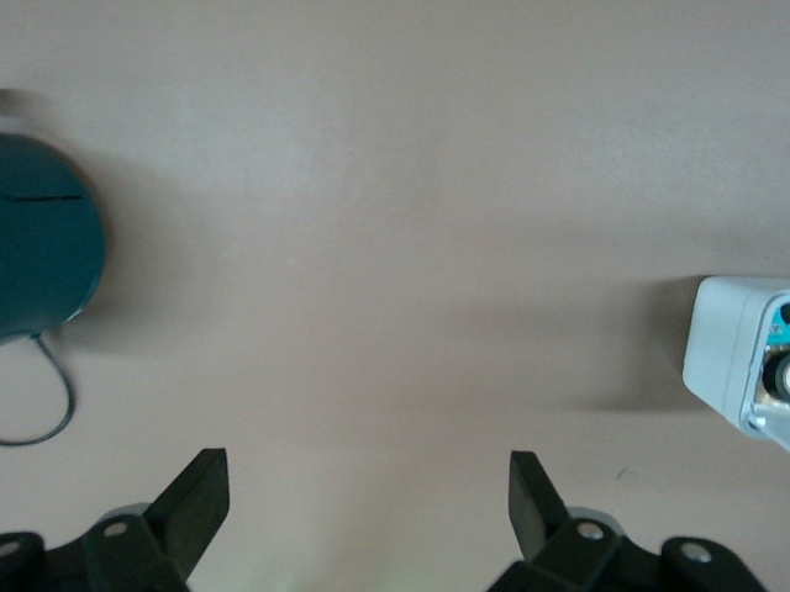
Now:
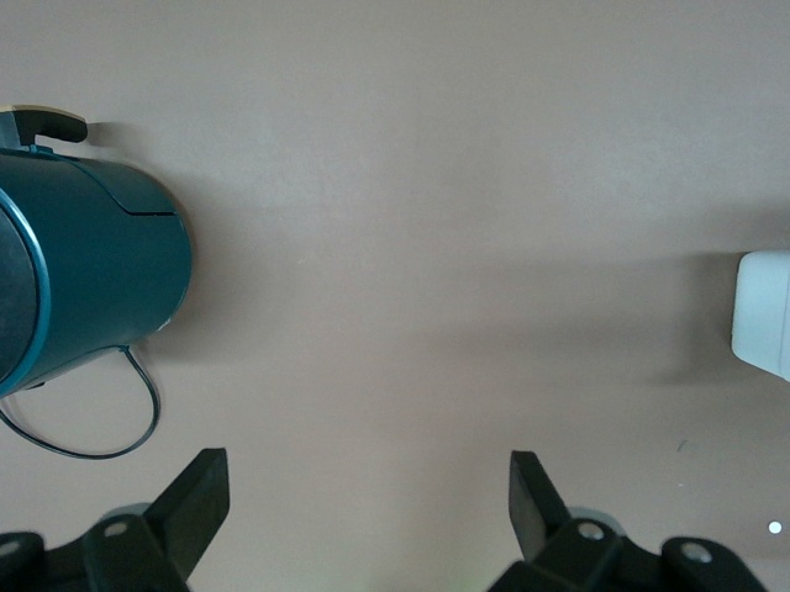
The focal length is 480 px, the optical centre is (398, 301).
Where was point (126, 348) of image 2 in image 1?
[37, 335]
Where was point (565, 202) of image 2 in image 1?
[513, 209]
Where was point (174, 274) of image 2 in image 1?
[79, 263]
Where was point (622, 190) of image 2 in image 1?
[576, 199]
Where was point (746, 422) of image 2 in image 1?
[691, 453]
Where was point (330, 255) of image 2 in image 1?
[254, 251]
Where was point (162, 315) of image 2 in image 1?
[66, 305]
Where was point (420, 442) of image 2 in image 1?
[346, 451]
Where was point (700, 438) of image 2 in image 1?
[642, 467]
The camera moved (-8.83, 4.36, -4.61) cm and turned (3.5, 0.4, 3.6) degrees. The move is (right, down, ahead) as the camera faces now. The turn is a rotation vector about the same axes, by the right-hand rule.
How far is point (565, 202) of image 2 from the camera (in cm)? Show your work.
Match in image 1: (513, 209)
Lens distortion: small
With the camera's turn undone = (513, 209) rotated by (-3.5, -0.4, -3.6) degrees = (503, 232)
Parallax in x = 503 - 565 = -62 px
Pixels from centre = 503 - 398 = 105 px
Depth = (focal length * move right - pixels from centre * move ahead) / parallax = (480 * (-8.83) - 105 * (-4.61)) / (-62) = (-4238.4 - (-484.05)) / (-62) = -3754.35 / (-62) = 60.6 cm
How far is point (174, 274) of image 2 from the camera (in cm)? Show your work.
Match in image 1: (79, 263)
Lens distortion: small
With the camera's turn undone = (79, 263) rotated by (-3.5, -0.4, -3.6) degrees = (74, 313)
Parallax in x = 74 - 174 = -100 px
Pixels from centre = 74 - 398 = -324 px
Depth = (focal length * move right - pixels from centre * move ahead) / parallax = (480 * (-8.83) - (-324) * (-4.61)) / (-100) = (-4238.4 - 1493.64) / (-100) = -5732.04 / (-100) = 57.3 cm
